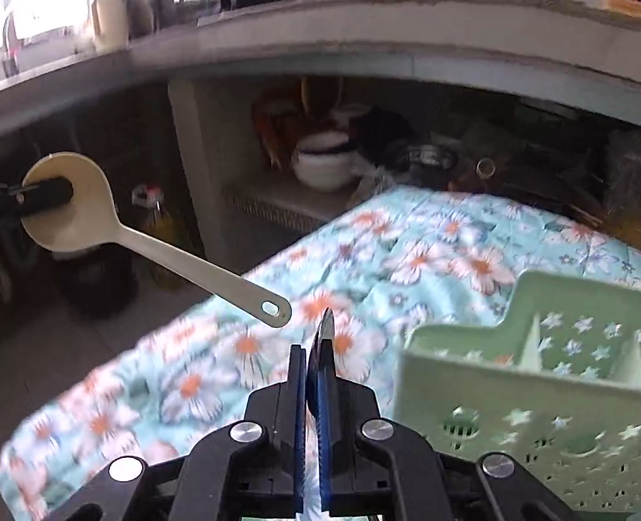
Query: camera to the green caddy @ (584, 400) distance pls
Measure in cm. Answer in JSON.
Result: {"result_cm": 12.2}
Query: Find the distance between the surface at (184, 287) and the camera. Measure in cm. Answer in JSON.
Result: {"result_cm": 122.7}
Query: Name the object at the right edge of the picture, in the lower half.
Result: A green plastic basket
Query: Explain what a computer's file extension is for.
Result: It indicates a file's type, which helps the computer choose a program to open it with.
Query: Give the depth of the cream ladle @ (85, 217) relative to the camera. Measure in cm. Answer in JSON.
Result: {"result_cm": 18.9}
Query: Report the depth value at the floral-cloth table @ (439, 249). Measure in cm. Answer in JSON.
Result: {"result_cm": 39.1}
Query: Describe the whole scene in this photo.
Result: A black gripper points toward a surface covered in light blue cloth with a floral print. A cream ladle is held up on the left by something dark, and a green plastic basket with star-shaped holes sits on the right. Behind them, a bowl and other items are stored in a dim space under a counter.
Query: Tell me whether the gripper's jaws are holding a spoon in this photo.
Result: No, they aren't.
